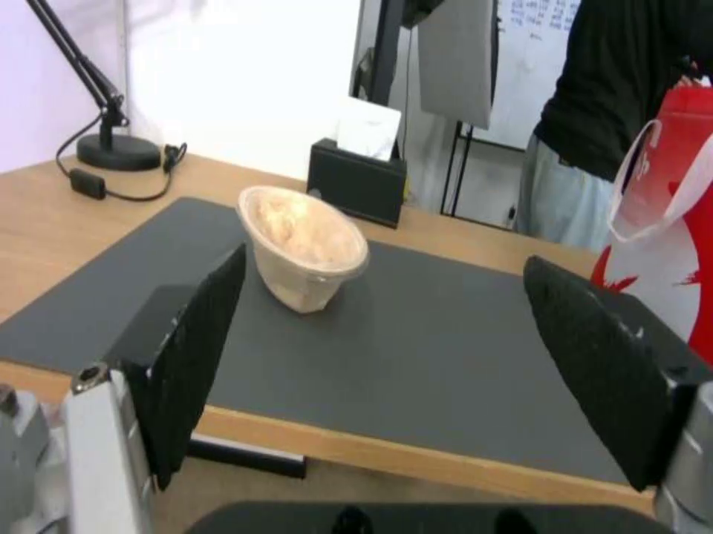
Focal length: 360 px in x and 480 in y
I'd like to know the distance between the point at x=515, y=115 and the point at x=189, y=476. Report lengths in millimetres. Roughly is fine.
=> 2868 millimetres.
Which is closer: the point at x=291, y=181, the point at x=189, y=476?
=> The point at x=291, y=181.
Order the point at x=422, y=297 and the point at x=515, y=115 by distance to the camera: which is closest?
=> The point at x=422, y=297.
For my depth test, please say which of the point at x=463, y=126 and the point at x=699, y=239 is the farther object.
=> The point at x=463, y=126.
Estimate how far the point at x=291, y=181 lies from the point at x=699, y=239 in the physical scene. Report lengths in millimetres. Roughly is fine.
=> 748 millimetres.
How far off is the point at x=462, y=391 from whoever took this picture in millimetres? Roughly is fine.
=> 386 millimetres.
